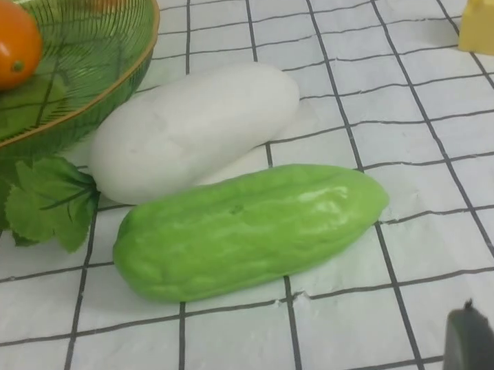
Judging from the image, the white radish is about 0.125 meters long.
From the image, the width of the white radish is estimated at 0.053 meters.
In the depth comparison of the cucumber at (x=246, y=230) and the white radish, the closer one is the cucumber.
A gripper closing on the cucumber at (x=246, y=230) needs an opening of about 0.048 meters.
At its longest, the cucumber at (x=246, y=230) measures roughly 0.127 meters.
